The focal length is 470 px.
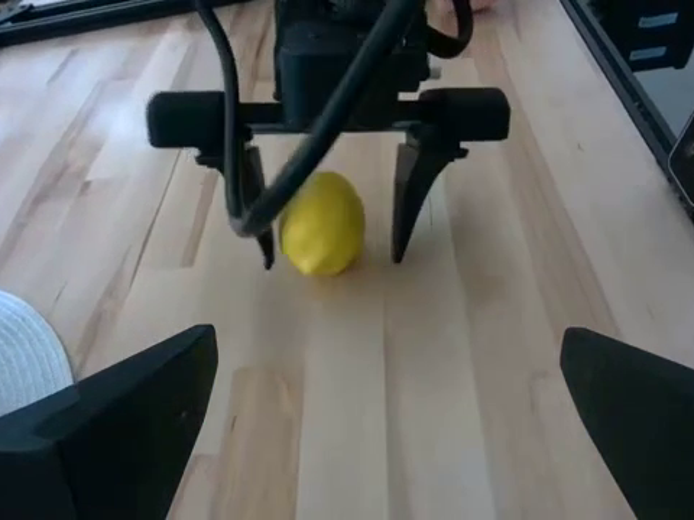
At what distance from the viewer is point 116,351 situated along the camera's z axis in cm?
31.9

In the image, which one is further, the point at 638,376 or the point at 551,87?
the point at 551,87

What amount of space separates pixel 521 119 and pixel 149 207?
32.5 cm

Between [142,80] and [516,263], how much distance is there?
508 mm

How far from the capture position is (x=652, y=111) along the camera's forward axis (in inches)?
13.85

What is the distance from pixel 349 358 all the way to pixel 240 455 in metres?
0.081

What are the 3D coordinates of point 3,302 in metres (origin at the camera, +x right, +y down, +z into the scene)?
(-0.266, 0.033, 0.360)

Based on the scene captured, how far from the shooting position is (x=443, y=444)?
0.239m

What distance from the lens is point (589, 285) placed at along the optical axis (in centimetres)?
27.9

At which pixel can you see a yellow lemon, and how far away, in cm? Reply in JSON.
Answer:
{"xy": [323, 224], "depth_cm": 28.0}

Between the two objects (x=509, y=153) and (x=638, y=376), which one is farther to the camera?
(x=509, y=153)

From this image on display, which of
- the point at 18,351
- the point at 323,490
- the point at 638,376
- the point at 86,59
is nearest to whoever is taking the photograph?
the point at 638,376

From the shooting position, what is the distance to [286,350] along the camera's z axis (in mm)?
291

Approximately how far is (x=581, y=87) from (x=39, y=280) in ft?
1.548

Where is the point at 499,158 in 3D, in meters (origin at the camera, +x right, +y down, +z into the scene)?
(0.116, -0.078, 0.357)

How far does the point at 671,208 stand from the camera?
29.8 centimetres

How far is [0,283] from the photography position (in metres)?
0.376

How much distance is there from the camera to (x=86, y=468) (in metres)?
0.062
